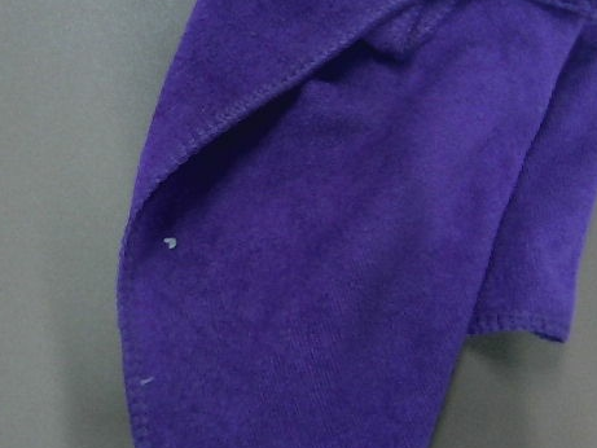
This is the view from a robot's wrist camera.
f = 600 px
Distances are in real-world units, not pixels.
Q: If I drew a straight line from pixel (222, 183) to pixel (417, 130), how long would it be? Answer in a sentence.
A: That's roughly 68 mm.
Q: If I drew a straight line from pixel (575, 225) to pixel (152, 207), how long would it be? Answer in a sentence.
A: That's roughly 139 mm.
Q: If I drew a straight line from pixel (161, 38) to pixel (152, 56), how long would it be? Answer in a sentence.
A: That's roughly 8 mm.
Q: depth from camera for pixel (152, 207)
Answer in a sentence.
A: It's 195 mm away.
